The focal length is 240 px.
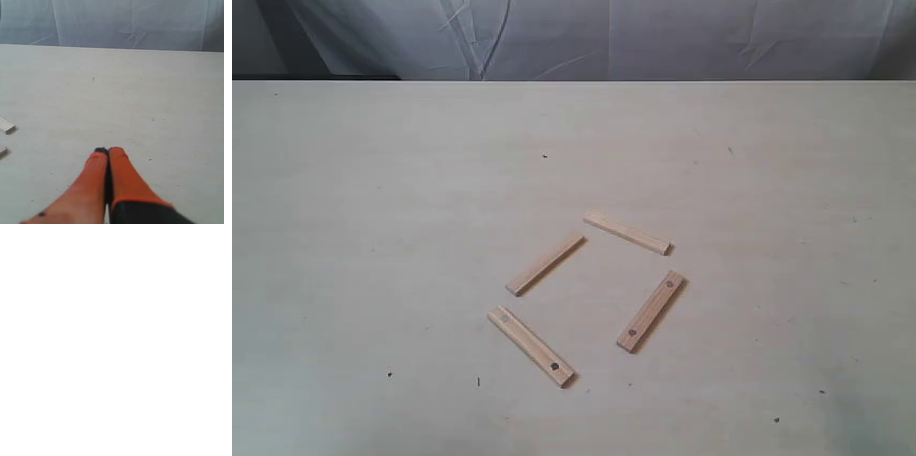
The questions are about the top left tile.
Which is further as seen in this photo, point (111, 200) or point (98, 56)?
point (98, 56)

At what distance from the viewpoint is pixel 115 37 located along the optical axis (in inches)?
30.46

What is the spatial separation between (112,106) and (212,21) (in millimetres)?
473

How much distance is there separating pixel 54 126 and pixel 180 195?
0.223 m

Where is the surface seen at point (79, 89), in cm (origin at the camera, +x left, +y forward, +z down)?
(6.8, 49.8, -4.8)

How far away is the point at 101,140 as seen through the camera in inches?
14.89

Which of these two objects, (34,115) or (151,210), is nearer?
(151,210)

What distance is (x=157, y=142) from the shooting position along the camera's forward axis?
0.376 meters

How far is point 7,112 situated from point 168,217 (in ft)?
1.369

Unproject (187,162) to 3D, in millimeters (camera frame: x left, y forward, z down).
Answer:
(-108, 345, 72)

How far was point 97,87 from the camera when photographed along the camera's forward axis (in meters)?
0.502

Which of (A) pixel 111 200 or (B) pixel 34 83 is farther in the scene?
(B) pixel 34 83

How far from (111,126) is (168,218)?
0.341m

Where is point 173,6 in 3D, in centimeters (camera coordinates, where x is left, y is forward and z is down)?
(-18.4, 69.7, -31.3)

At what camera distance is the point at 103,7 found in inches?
28.53

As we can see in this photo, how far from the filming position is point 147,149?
1.195 ft

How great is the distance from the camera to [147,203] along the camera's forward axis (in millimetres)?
72

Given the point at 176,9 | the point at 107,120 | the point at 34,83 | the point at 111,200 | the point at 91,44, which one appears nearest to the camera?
the point at 111,200

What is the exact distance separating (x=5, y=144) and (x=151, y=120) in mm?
242

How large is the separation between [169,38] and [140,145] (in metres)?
0.500

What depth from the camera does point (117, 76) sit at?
54.2cm

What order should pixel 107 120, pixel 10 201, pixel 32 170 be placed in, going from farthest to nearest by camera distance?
pixel 107 120 > pixel 32 170 > pixel 10 201

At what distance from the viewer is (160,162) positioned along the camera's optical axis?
0.344 meters
